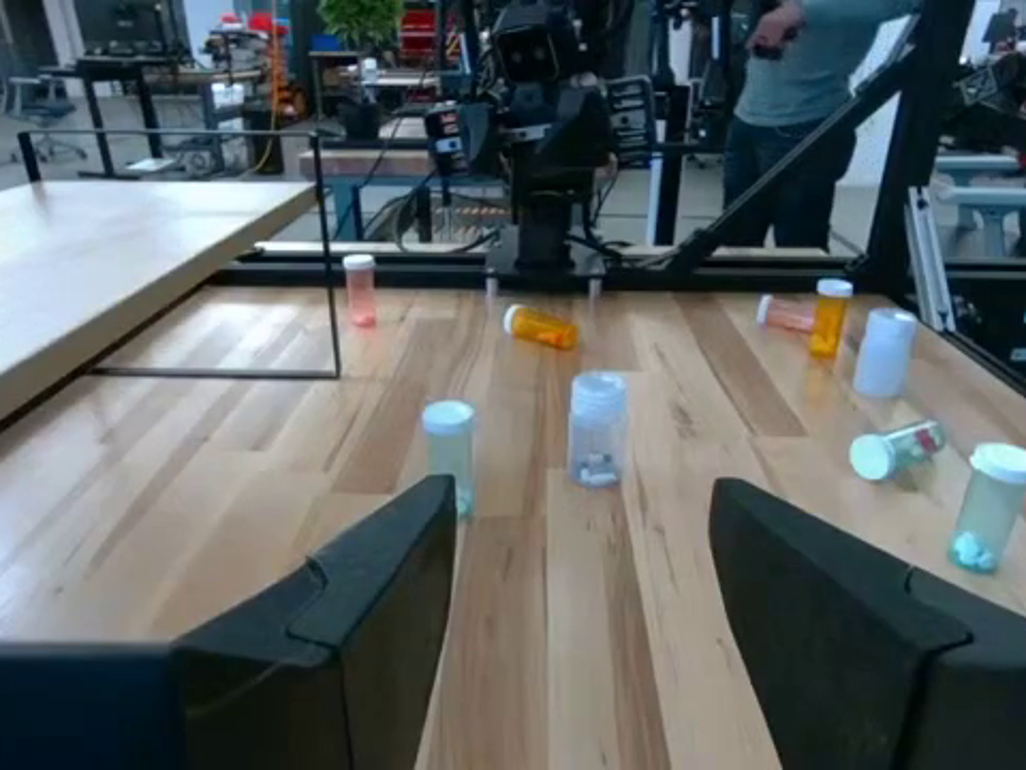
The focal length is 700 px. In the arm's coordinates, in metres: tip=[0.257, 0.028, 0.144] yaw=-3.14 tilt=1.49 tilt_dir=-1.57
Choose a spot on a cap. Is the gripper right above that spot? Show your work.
Cap: pixel (1001, 460)
Going straight down, the gripper lands: below the image
Error right in the image ≈ 0.213 m
Error up in the image ≈ 0.194 m
Image right, in the arm's axes = (cos(yaw), sin(yaw)) = (cos(-3.14), sin(-3.14)) = (-1.000, -0.002)
Image up, in the arm's axes = (-sin(yaw), cos(yaw)) = (0.002, -1.000)
Move = error right × image right + error up × image up = 0.213 × (-1.000, -0.002) + 0.194 × (0.002, -1.000) = (-0.213, -0.194) m
Target = tip + move = (0.257, 0.028) + (-0.213, -0.194) = (0.044, -0.166) m
Length of the move = √((-0.213)² + (-0.194)²) = 0.288 m
Lined up (within 0.02 m)? 0.288 ≥ 0.02, so no
